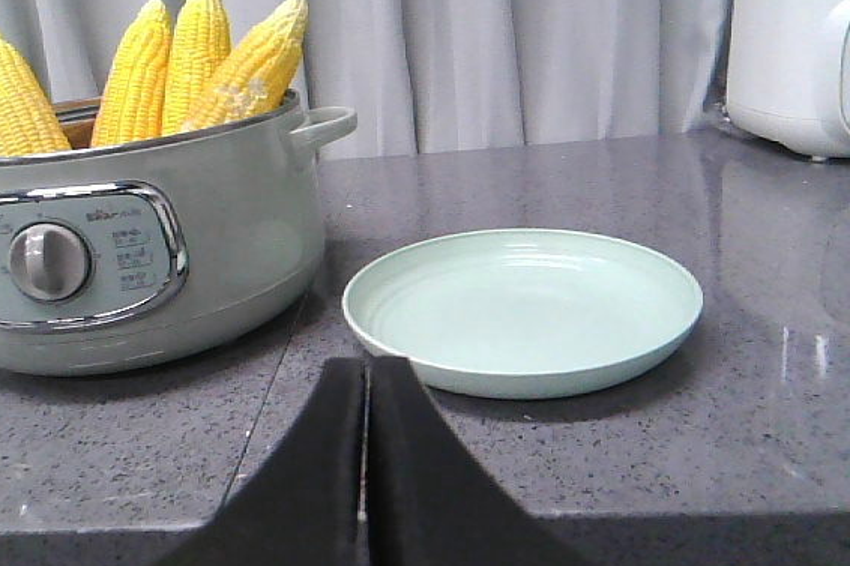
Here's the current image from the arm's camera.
How far are the pincers' tips from the cream plate?
(a) 13.2 in
(b) 8.7 in

a

How far are the pincers' tips from the corn at (17, 122)?
(a) 17.4 in
(b) 10.8 in

a

How far are the pincers' tips from the pot?
(a) 11.4 in
(b) 6.4 in

a

